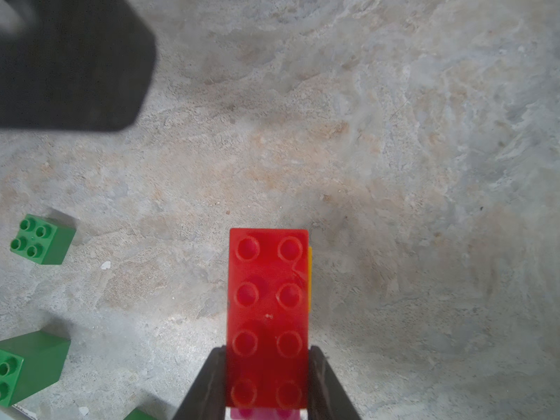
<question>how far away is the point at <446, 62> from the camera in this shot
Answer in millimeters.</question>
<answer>237 mm</answer>
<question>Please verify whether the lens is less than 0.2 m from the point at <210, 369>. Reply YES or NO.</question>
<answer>YES</answer>
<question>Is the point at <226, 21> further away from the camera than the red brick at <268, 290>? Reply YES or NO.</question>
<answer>YES</answer>
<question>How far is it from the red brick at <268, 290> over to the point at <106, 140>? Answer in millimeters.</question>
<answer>236 mm</answer>
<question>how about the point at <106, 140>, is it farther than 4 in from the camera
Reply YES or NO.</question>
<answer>YES</answer>
